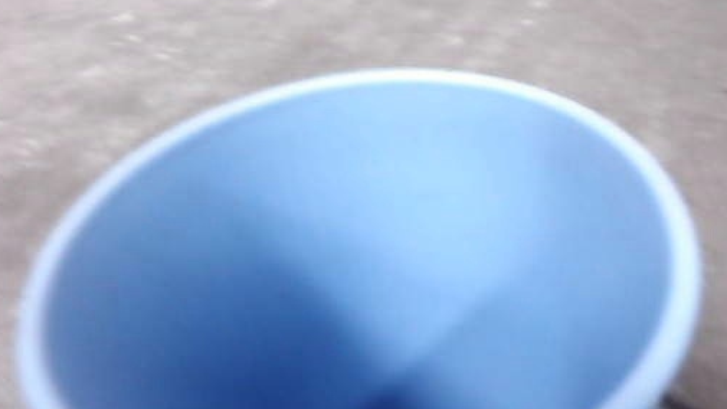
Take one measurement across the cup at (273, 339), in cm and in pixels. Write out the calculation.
True size ~ 7.6 cm
Endpoints: (16, 339), (690, 339)
Size in the image = 690 - 16 = 674 px
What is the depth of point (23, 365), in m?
0.07
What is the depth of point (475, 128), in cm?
10.6
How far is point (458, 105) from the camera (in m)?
0.10
